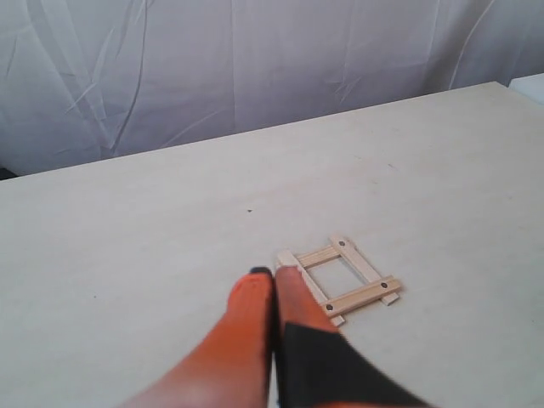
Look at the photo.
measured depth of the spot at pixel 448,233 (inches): 22.7
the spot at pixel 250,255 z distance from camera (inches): 20.7
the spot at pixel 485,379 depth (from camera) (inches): 16.5
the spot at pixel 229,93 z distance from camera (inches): 32.5
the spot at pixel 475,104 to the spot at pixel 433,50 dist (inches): 6.4
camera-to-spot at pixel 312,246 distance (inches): 21.4
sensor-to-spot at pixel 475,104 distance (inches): 34.9
